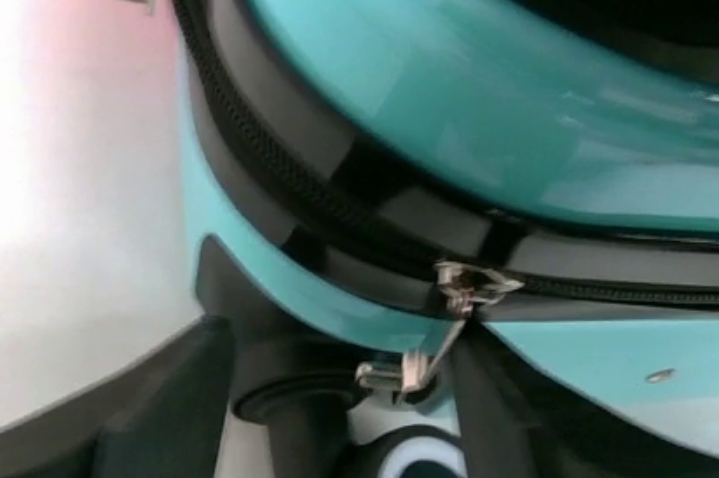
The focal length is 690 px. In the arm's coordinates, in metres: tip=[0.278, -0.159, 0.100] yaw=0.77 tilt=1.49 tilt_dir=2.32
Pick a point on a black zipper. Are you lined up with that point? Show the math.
Black zipper: pixel (308, 201)
Where the gripper would land if lowered straight down: (337, 328)
Offset right in the image ~ -0.015 m
Offset up in the image ~ 0.008 m
Image right, in the arm's axes = (cos(yaw), sin(yaw)) = (cos(0.77), sin(0.77)) = (0.718, 0.696)
Image up, in the arm's axes = (-sin(yaw), cos(yaw)) = (-0.696, 0.718)
Move = offset right * image right + offset up * image up = -0.015 * (0.718, 0.696) + 0.008 * (-0.696, 0.718) = (-0.016, -0.005) m
Goal = tip + move = (0.278, -0.159) + (-0.016, -0.005) = (0.262, -0.164) m
Distance to move = sqrt((-0.016)**2 + (-0.005)**2) = 0.017 m
Lined up (within 0.02 m)? 0.017 < 0.02, so yes
